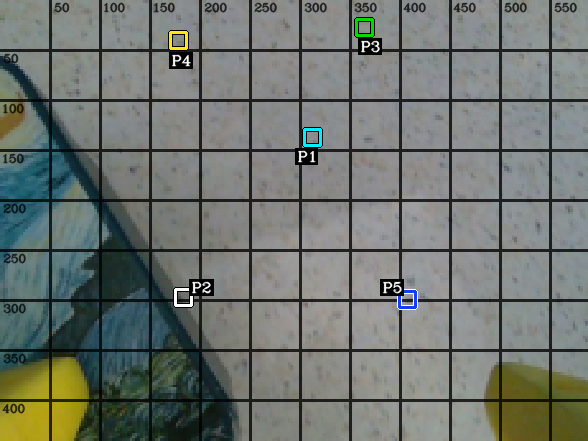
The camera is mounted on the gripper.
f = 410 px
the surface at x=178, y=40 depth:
19.8 centimetres
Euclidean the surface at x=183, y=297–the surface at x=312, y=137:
9.4 centimetres
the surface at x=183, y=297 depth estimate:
17.0 centimetres
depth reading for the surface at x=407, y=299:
18.4 centimetres
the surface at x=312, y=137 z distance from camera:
19.6 centimetres
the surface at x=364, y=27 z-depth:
21.5 centimetres
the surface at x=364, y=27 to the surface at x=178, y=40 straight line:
9.5 centimetres
